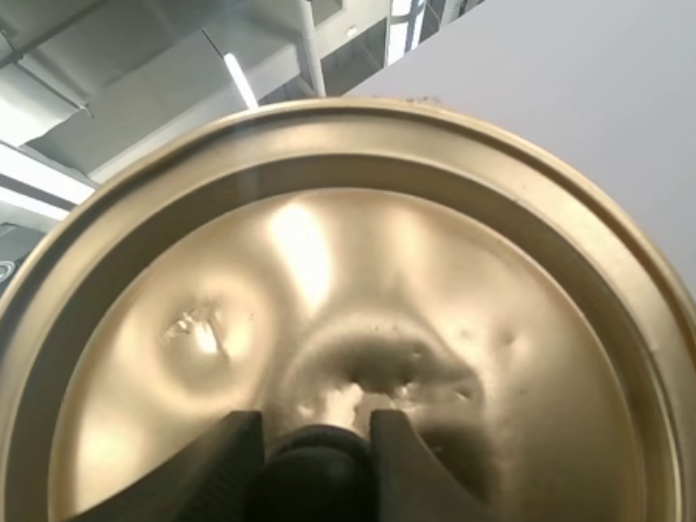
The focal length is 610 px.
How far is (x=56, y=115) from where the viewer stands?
2.556ft

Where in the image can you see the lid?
(496, 305)

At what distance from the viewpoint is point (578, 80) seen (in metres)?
0.434

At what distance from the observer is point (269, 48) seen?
87.3 cm

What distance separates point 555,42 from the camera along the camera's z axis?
17.22 inches

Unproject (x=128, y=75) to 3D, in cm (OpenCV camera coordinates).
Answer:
(-27.5, -23.3, 78.2)

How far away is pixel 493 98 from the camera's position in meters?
0.433

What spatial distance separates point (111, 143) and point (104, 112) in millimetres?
70

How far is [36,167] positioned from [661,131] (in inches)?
24.76

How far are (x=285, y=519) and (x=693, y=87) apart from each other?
45.2 cm

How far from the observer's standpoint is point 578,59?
43.5cm

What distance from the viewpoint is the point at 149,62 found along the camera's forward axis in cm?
78.2

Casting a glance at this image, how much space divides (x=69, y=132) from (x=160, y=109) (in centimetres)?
12.4

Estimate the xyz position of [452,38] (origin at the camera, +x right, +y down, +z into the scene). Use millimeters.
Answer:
(76, -160, 435)

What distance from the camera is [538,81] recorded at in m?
0.434
